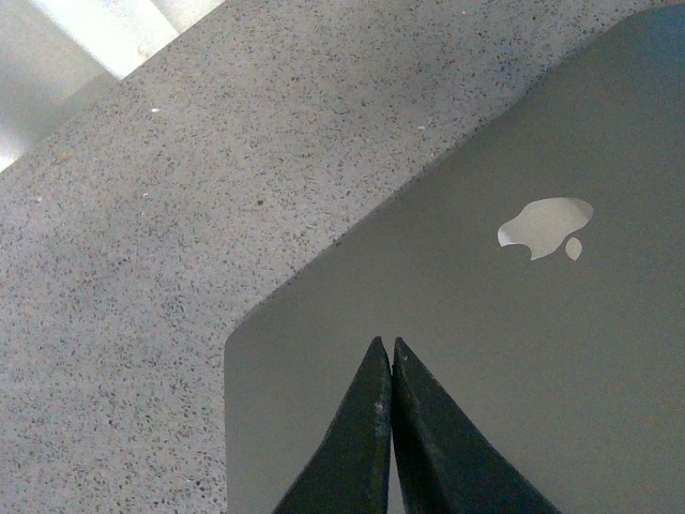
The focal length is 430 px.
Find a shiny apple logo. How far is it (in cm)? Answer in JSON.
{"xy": [545, 227], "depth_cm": 22.5}
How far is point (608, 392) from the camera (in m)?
0.194
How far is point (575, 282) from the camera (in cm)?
21.3
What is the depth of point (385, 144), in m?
0.267
